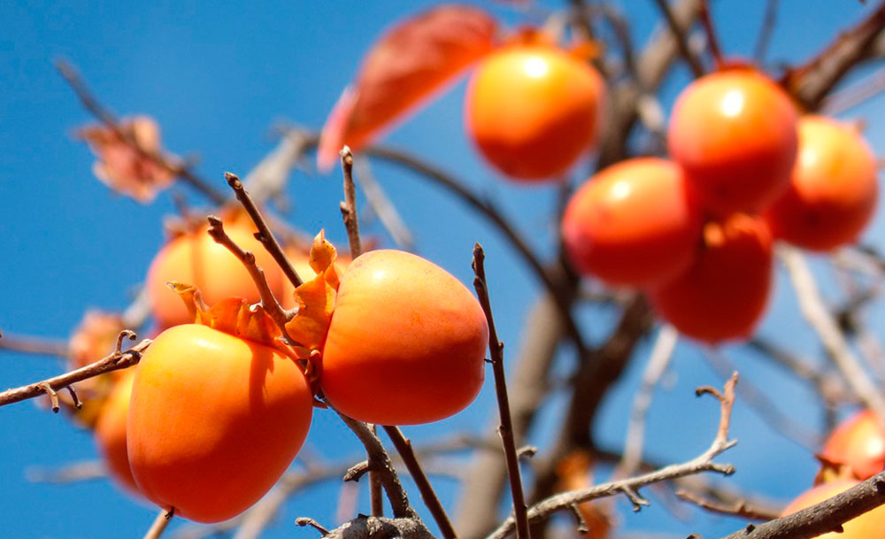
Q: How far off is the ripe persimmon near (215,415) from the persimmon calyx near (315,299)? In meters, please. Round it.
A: They're about 0.05 m apart.
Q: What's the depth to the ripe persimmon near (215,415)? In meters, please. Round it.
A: About 0.49 m.
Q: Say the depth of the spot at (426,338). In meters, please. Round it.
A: 0.50 m, roughly.
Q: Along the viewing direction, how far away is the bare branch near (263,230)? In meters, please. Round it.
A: That's 0.48 m.
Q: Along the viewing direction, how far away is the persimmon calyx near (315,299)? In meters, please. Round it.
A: Depth: 0.51 m.
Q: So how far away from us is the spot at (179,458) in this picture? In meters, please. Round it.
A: It's about 0.49 m away.
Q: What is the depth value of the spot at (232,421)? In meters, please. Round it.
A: About 0.49 m from the camera.
